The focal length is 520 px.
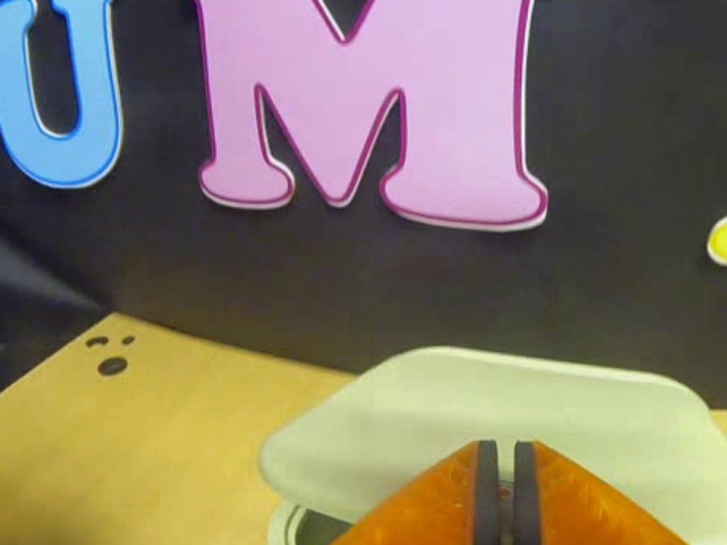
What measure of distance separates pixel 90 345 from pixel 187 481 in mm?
402

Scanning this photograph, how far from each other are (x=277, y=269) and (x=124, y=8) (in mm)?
370

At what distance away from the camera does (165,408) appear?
0.664 metres

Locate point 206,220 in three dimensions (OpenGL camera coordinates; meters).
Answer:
(-0.181, 0.062, -0.552)

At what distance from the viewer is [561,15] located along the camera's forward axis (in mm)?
299

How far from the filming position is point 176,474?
0.547m

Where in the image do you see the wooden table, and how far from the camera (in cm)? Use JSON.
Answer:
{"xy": [122, 471], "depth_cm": 54.6}

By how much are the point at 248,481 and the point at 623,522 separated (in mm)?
536

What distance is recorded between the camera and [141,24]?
422mm

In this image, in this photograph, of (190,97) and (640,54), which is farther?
(190,97)

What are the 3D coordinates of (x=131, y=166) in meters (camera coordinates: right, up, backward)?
(-0.278, 0.128, -0.537)

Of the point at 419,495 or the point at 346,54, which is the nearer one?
the point at 419,495

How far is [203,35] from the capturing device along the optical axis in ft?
1.333

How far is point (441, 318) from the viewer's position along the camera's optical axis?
537mm

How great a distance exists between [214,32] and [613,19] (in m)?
0.340

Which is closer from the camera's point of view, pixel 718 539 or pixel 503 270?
pixel 718 539

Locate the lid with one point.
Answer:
(517, 422)

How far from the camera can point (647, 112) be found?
317 mm

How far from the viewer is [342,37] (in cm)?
36.6
